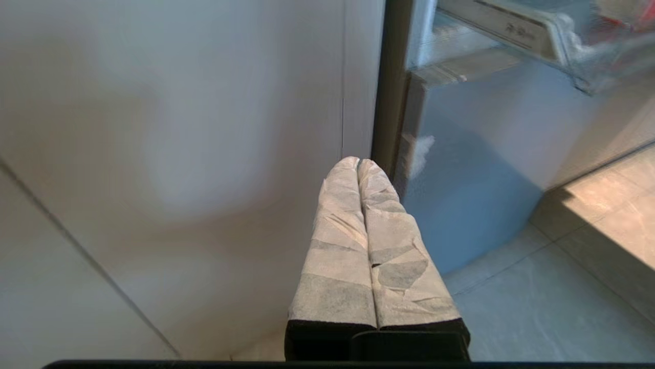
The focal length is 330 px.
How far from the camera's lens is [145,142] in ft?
1.50

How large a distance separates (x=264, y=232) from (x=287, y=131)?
23.8cm

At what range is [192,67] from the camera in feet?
1.38

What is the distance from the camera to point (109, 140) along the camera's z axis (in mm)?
433

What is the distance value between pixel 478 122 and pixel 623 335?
0.92 m

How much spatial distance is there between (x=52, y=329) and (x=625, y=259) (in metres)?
1.66

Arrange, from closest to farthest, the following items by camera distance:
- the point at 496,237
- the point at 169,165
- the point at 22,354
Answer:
1. the point at 169,165
2. the point at 22,354
3. the point at 496,237

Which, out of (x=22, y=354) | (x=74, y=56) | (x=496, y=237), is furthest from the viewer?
(x=496, y=237)

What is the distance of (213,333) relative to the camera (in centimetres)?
86.5

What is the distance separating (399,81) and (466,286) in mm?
830

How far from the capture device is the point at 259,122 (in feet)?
1.69

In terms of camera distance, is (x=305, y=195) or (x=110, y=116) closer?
(x=110, y=116)

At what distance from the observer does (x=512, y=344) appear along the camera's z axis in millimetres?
990

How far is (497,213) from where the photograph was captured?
985 millimetres

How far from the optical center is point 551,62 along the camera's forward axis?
417 millimetres

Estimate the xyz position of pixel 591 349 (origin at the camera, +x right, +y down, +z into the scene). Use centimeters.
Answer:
(79.2, 48.4, 97.7)

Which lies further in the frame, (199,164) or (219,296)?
(219,296)

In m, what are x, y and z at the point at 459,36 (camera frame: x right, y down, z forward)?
(0.233, -0.250, 0.570)

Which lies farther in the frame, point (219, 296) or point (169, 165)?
point (219, 296)

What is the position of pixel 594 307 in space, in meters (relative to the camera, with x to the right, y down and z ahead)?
(0.873, 0.393, 1.063)

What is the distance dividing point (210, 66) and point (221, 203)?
24.4cm

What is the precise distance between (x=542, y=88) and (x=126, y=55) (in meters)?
0.71

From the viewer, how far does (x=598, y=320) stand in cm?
103.4
